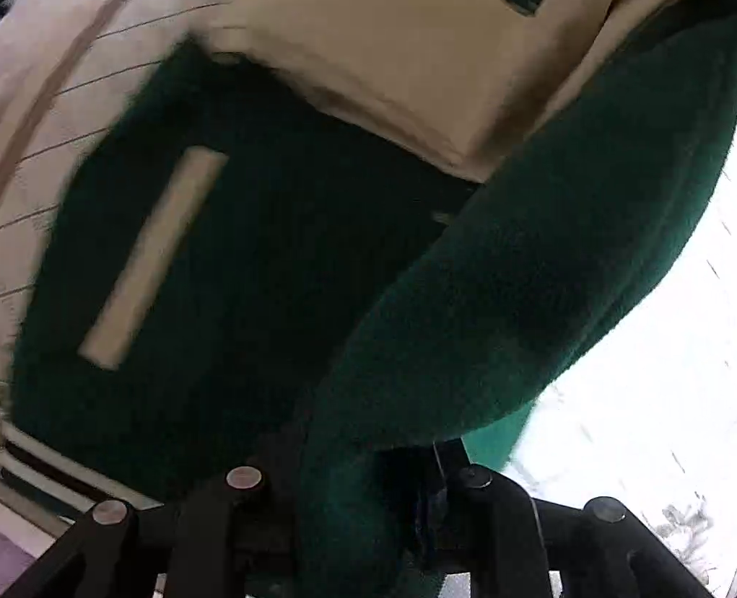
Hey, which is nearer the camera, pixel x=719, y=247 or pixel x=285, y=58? Pixel x=285, y=58
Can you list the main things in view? a garment, quilted bedding, gripper jaws
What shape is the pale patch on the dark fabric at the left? It is a long, narrow, slanted strip, roughly rectangular.
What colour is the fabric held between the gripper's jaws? dark green
